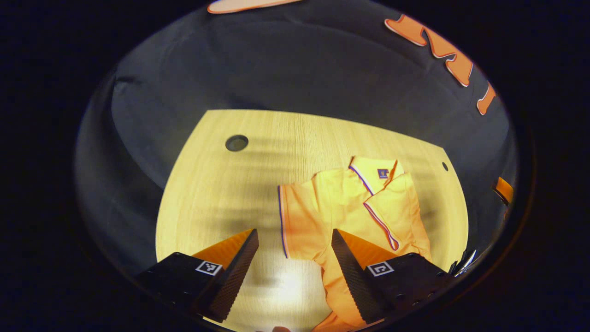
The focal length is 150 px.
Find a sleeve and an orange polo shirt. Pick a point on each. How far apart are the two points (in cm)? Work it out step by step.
Sleeve: at (304, 197), depth ~ 27.8 cm
Orange polo shirt: at (357, 198), depth ~ 28.0 cm
Offset in the image plane ~ 11.1 cm
Depth offset = 28.0 - 27.8 = 0.2 cm
Straight-line distance = sqrt(offset in the image plane**2 + depth offset**2) = sqrt(11.1**2 + 0.2**2) = 11.1 cm
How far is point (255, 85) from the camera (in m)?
0.309
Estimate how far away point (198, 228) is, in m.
0.218
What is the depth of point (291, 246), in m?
0.218
